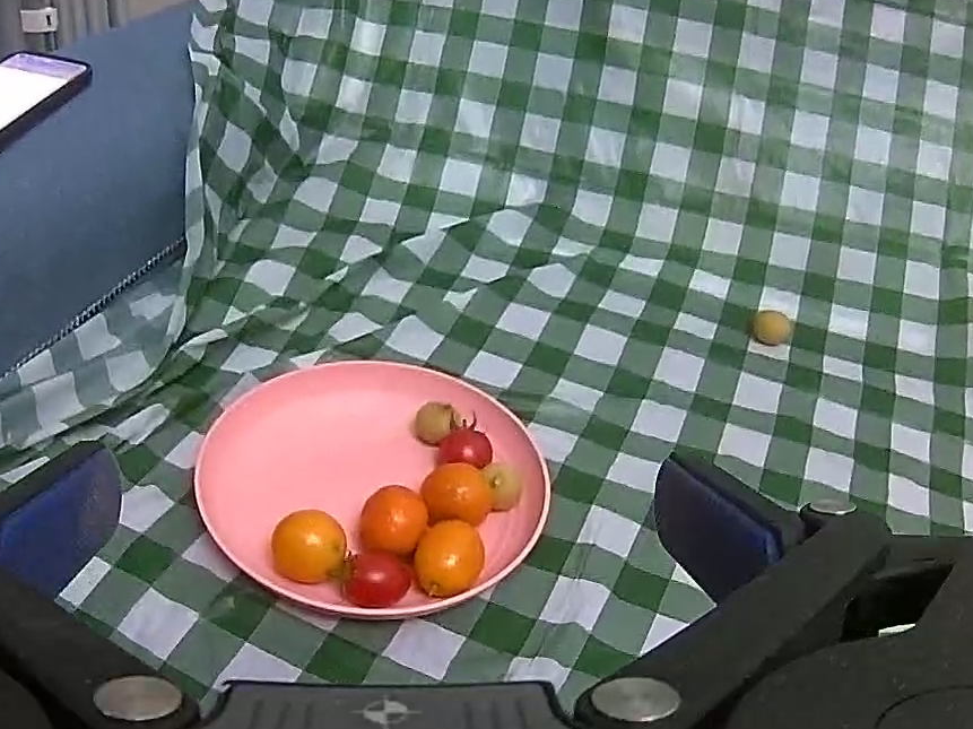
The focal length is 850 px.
- How far does the orange fruit seen at x=451, y=552 lie from the point of view of this shot? Tell me briefly.
- Around 0.407 metres.
- The orange fruit seen at x=451, y=552 — how wide is it in reality? Tell me briefly.
- That'd be about 0.035 metres.
- For this image, determine the depth of the plate. Tell me briefly.
- Its depth is about 0.514 metres.
- Depth estimate for the green checked cloth, please. Tell me briefly.
- Its depth is about 0.757 metres.
